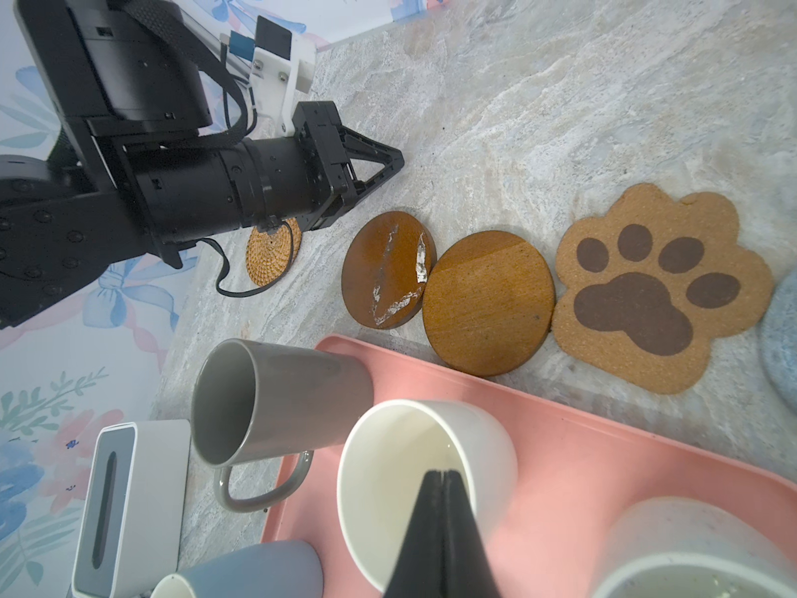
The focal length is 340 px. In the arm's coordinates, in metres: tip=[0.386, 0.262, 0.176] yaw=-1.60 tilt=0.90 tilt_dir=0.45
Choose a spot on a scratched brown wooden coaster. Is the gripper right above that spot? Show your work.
Scratched brown wooden coaster: pixel (488, 295)
Going straight down, the gripper lands at: (553, 442)
Offset right in the picture ≈ -0.038 m
Offset up in the picture ≈ 0.099 m
Picture right, in the arm's axes = (cos(yaw), sin(yaw)) = (cos(-1.60), sin(-1.60)) = (-0.029, -1.000)
Picture up, in the arm's axes = (-sin(yaw), cos(yaw)) = (1.000, -0.029)
Move = offset right · picture right + offset up · picture up = -0.038 · (-0.029, -1.000) + 0.099 · (1.000, -0.029) = (0.100, 0.035) m
New position = tip + move = (0.386, 0.262) + (0.100, 0.035) = (0.486, 0.297) m
Distance to move = √(0.100² + 0.035²) = 0.106 m
Lined up (within 0.02 m)? 0.106 ≥ 0.02, so no
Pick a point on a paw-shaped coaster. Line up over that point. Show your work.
Paw-shaped coaster: pixel (661, 279)
Going straight down, the gripper lands at: (553, 442)
Offset right in the picture ≈ 0.076 m
Offset up in the picture ≈ 0.092 m
Picture right, in the arm's axes = (cos(yaw), sin(yaw)) = (cos(-1.60), sin(-1.60)) = (-0.029, -1.000)
Picture up, in the arm's axes = (-sin(yaw), cos(yaw)) = (1.000, -0.029)
Move = offset right · picture right + offset up · picture up = 0.076 · (-0.029, -1.000) + 0.092 · (1.000, -0.029) = (0.090, -0.079) m
New position = tip + move = (0.386, 0.262) + (0.090, -0.079) = (0.476, 0.183) m
Distance to move = √(0.090² + (-0.079)²) = 0.120 m
Already lined up (within 0.02 m)? 0.120 ≥ 0.02, so no
